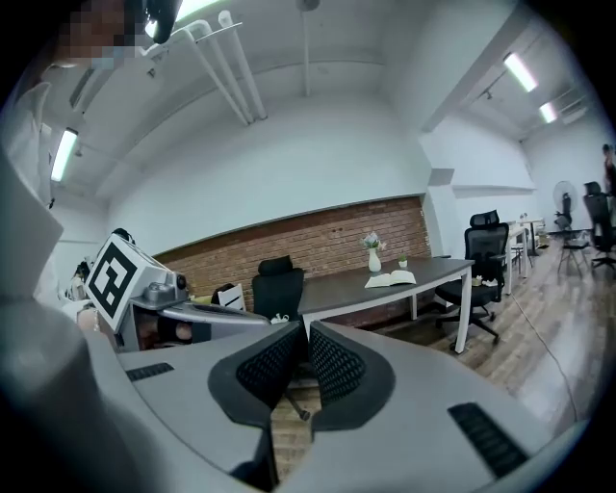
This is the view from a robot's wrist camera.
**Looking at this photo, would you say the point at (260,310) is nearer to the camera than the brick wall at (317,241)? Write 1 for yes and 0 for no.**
1

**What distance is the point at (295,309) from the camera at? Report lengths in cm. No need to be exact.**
around 111 cm

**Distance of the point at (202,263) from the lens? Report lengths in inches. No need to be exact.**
around 61 in

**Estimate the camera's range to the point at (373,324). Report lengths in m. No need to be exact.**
around 1.44 m

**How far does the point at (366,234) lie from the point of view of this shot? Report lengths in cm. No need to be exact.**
around 147 cm

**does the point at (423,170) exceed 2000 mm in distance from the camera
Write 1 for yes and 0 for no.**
0

